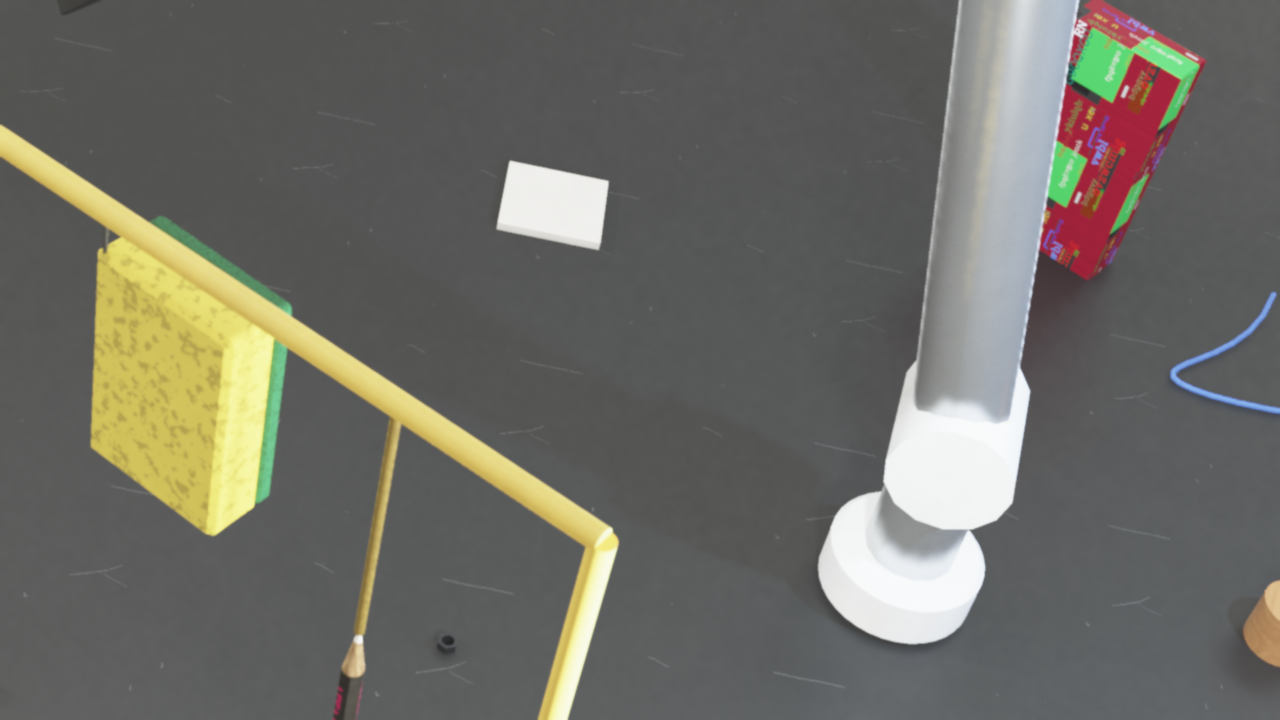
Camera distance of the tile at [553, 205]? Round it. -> 52 in
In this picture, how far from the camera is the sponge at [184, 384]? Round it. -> 24 in
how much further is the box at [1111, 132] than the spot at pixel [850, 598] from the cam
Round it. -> 9 in
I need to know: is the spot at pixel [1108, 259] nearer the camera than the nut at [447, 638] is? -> no
